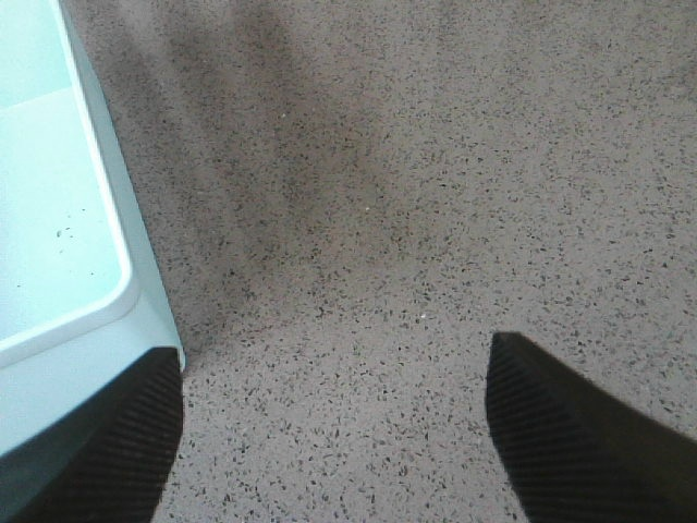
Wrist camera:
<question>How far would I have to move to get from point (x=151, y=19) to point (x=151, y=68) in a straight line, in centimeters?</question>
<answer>7.7 centimeters</answer>
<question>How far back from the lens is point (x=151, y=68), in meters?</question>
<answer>0.473 meters</answer>
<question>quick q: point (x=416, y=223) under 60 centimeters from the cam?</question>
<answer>yes</answer>
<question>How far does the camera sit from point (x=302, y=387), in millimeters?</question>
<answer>292 millimeters</answer>
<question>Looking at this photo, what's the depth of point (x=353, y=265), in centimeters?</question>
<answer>33.5 centimeters</answer>
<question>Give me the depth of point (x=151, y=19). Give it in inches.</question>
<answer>20.4 inches</answer>
